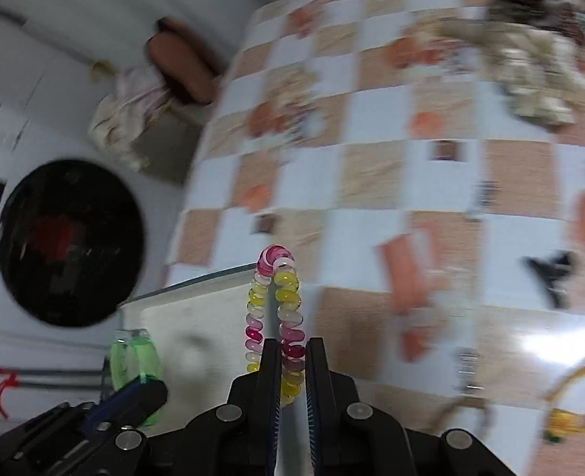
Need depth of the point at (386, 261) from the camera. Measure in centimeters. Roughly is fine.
It's 24 cm away.
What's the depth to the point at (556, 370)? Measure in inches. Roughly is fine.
Its depth is about 6 in.
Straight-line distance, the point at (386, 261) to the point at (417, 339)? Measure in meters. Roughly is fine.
Around 0.06 m, point to point.
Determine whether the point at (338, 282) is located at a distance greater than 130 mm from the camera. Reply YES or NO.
YES
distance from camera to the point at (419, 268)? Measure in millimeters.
224 mm or so.
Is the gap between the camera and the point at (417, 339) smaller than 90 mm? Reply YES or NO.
NO
